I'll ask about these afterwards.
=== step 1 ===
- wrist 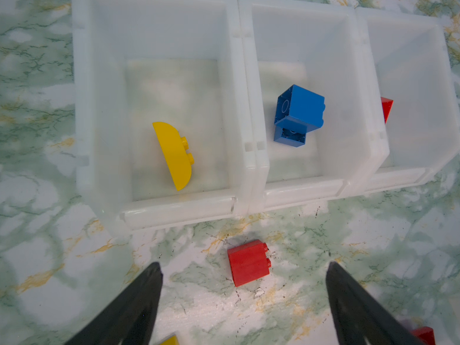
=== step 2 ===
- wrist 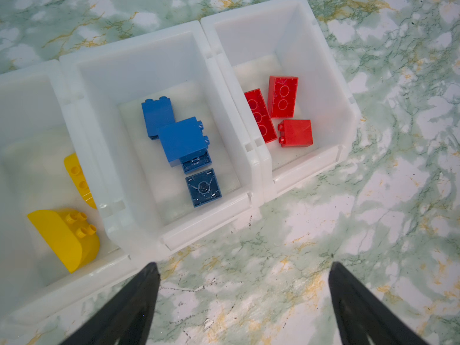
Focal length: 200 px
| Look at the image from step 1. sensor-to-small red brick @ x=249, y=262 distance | 21 centimeters |
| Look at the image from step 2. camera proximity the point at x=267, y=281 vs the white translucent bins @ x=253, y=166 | The white translucent bins @ x=253, y=166 |
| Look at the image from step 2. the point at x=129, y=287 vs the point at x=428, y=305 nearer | The point at x=129, y=287 |
